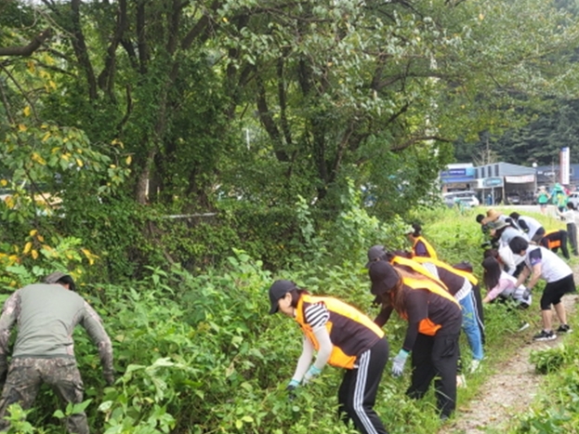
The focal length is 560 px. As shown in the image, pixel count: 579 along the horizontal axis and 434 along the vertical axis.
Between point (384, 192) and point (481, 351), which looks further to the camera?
point (384, 192)

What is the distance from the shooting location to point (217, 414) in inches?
166

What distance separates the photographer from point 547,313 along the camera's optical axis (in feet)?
23.6

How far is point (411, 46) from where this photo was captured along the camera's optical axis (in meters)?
7.74

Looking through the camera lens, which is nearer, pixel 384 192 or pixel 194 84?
pixel 194 84

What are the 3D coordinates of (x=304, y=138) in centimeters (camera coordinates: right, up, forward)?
(30, 160, 1135)

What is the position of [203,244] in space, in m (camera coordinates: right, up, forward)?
(-1.38, -0.45, 9.07)

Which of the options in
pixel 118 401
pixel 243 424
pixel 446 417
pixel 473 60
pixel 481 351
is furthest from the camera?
pixel 473 60

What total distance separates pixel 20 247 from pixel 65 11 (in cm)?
424

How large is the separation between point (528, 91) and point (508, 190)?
43.3 m

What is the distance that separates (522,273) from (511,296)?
95 centimetres

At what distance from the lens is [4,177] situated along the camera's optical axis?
17.5 ft

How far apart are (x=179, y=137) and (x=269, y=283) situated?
476 cm

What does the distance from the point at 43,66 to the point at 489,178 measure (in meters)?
47.9

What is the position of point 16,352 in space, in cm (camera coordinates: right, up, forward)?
(-195, -97, 400)

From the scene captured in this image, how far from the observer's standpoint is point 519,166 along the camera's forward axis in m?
51.8

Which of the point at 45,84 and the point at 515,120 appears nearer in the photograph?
the point at 45,84

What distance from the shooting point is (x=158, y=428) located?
4366 mm

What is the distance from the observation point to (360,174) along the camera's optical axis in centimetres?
1163

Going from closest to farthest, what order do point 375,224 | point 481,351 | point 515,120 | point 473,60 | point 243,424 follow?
point 243,424, point 481,351, point 375,224, point 473,60, point 515,120

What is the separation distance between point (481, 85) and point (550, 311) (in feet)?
19.1

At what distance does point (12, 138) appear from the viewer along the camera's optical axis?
5150 mm

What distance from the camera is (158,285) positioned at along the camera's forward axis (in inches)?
217
